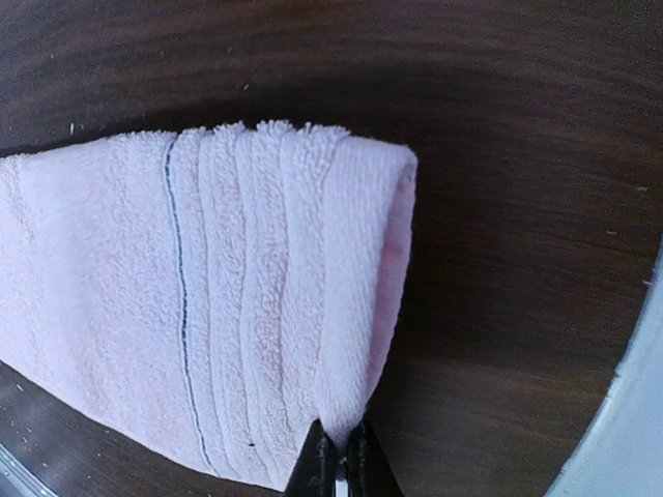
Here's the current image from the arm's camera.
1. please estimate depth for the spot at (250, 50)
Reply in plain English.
About 11 cm.
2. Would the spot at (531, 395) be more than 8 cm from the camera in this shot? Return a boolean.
True
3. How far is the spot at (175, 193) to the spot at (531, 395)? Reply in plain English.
It's about 14 cm.
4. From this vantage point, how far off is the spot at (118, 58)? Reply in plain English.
About 12 cm.
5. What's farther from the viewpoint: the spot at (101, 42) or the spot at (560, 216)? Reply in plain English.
The spot at (101, 42) is the more distant one.
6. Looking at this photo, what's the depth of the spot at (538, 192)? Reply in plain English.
10 cm from the camera.
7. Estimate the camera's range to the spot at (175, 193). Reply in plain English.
About 10 cm from the camera.
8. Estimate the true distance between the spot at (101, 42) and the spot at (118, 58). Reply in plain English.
Looks like 2 cm.
